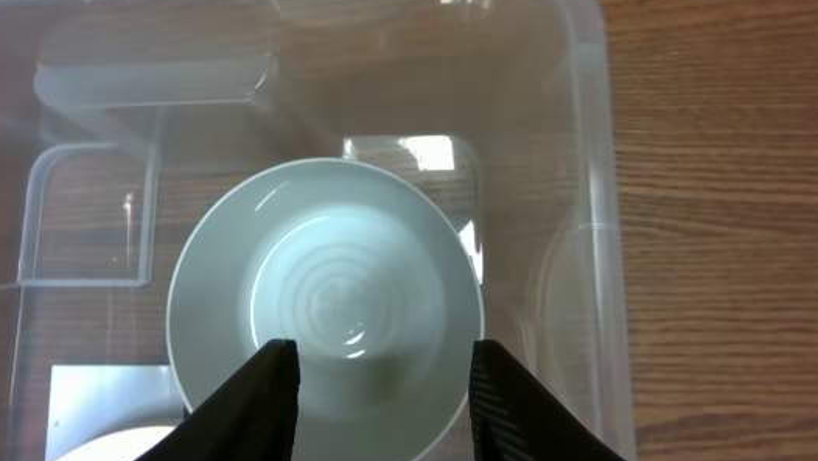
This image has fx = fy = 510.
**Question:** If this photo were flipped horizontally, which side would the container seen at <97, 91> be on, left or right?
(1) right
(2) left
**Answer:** (1)

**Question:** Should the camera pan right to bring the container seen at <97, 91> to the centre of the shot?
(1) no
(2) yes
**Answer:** (1)

